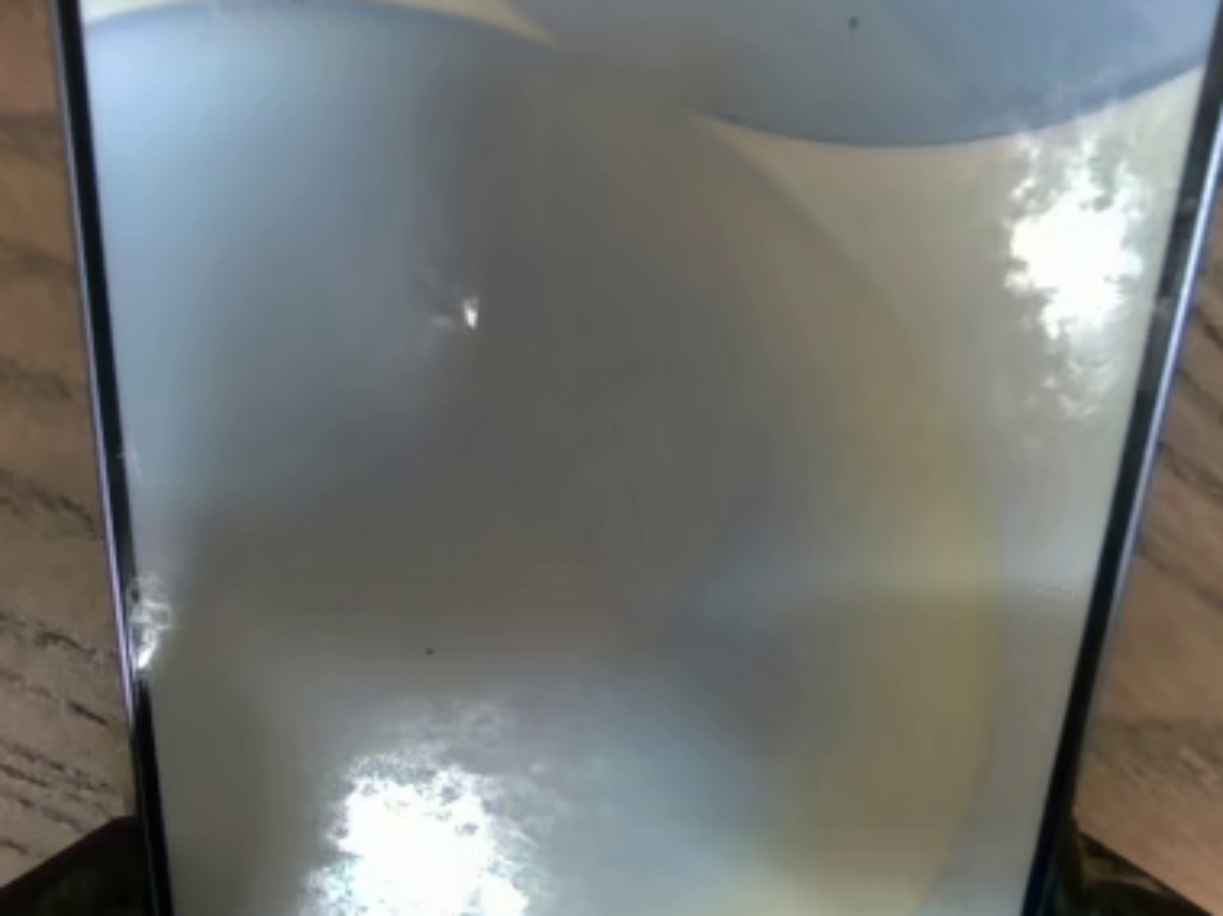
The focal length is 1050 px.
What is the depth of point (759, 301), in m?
0.069
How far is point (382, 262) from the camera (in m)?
0.068
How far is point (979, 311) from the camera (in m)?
0.069
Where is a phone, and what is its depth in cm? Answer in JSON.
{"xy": [640, 243], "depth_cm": 6.8}
